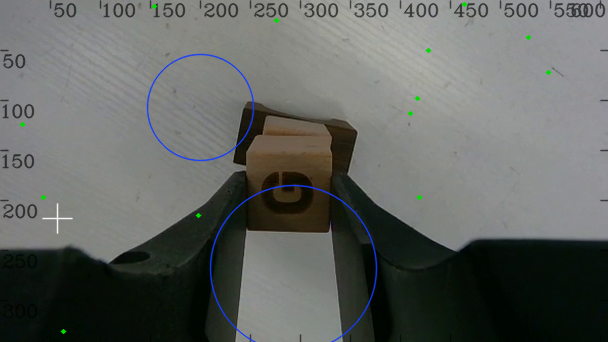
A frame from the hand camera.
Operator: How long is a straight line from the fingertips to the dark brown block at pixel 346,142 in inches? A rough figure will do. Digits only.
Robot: 2
